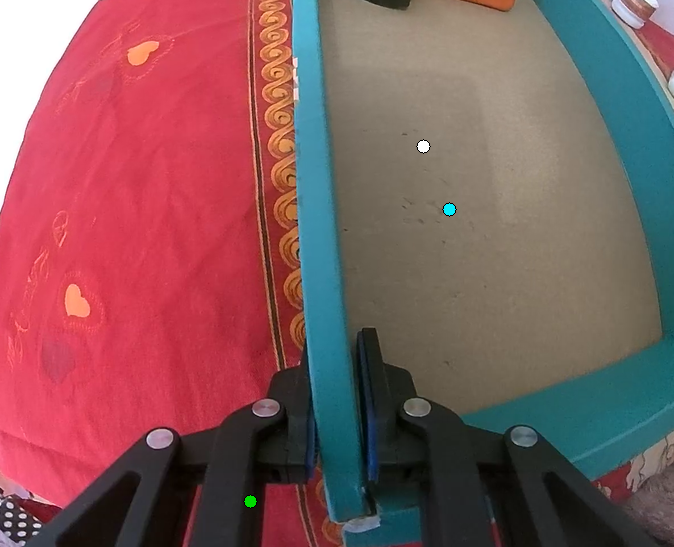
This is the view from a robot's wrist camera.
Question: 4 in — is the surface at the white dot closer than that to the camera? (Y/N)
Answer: N

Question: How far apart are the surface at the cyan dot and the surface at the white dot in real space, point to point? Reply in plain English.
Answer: Straight-line distance, the surface at the cyan dot to the surface at the white dot: 1.3 in.

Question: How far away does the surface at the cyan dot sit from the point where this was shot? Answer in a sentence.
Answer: The distance from the camera to the surface at the cyan dot is 5.6 in.

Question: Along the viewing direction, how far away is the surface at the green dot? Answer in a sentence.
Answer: The distance from the camera to the surface at the green dot comes out to 2.1 in.

